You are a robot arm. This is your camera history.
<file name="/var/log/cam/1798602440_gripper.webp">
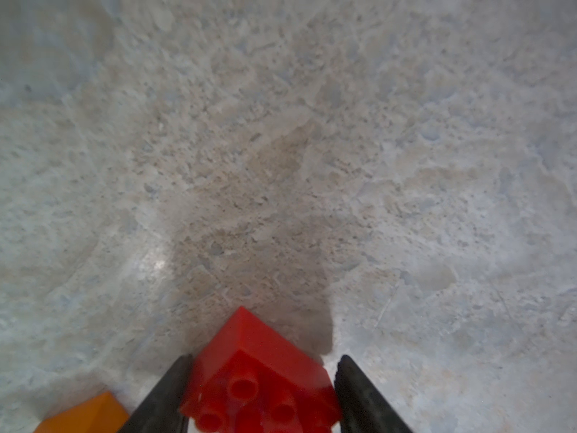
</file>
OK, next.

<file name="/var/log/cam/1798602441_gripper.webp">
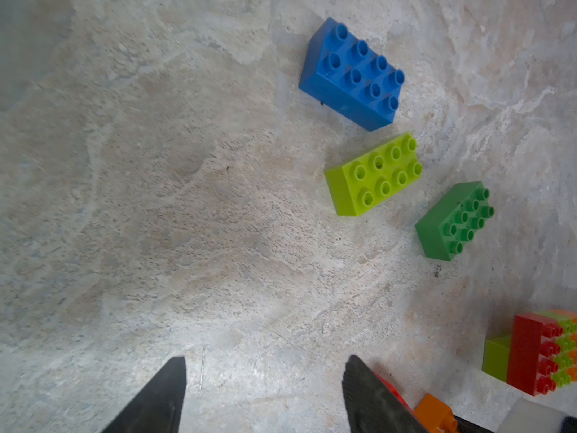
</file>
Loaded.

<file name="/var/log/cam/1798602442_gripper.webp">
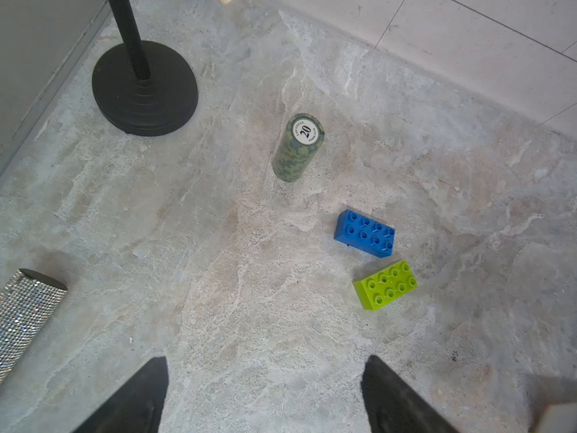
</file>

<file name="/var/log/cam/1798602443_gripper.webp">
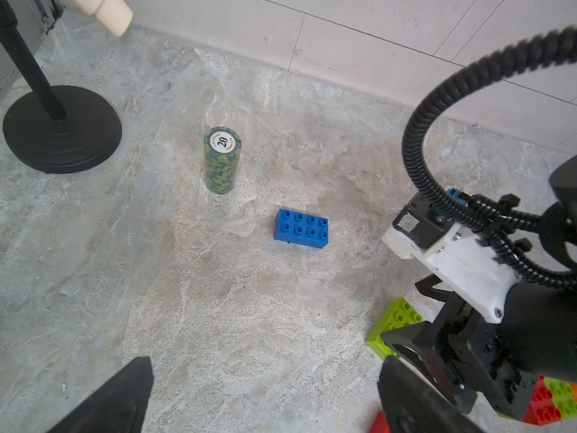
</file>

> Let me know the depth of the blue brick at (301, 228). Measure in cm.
28
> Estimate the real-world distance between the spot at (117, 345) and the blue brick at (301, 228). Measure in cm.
21
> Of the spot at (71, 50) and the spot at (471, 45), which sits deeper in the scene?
spot at (471, 45)
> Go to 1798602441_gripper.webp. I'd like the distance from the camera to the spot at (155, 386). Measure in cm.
7
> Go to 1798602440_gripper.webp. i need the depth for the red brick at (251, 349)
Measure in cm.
7
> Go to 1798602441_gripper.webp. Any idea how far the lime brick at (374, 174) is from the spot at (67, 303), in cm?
17
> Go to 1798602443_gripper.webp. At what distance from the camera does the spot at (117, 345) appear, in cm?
20
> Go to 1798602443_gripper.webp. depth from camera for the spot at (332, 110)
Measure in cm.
43
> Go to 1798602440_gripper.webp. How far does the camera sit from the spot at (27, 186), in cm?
6
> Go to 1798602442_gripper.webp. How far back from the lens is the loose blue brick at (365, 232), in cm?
28
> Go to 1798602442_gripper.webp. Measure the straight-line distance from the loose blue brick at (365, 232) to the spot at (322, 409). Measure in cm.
17
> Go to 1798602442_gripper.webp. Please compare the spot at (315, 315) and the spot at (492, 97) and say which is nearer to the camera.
spot at (315, 315)
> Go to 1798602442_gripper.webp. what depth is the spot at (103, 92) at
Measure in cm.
25
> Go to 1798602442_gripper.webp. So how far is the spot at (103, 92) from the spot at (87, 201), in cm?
12
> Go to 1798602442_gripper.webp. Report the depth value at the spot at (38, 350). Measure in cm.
18
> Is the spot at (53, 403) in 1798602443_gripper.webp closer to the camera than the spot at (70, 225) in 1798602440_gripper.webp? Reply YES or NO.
NO
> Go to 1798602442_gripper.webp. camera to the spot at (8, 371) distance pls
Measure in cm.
16
